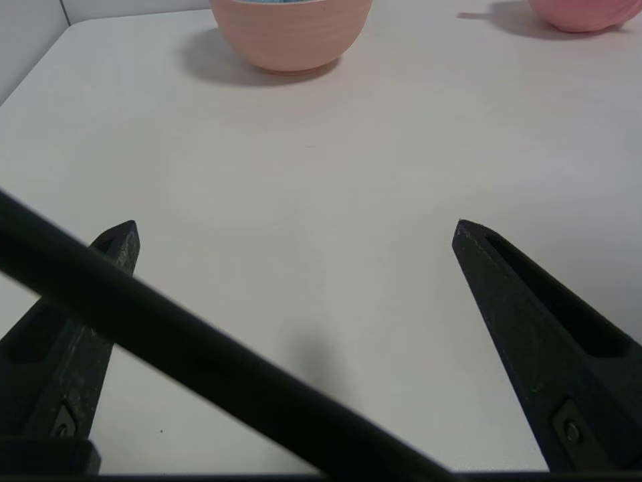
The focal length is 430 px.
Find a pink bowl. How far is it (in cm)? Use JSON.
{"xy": [290, 37], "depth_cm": 34.0}
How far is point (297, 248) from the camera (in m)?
0.242
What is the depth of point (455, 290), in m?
0.213
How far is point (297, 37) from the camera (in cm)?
33.9
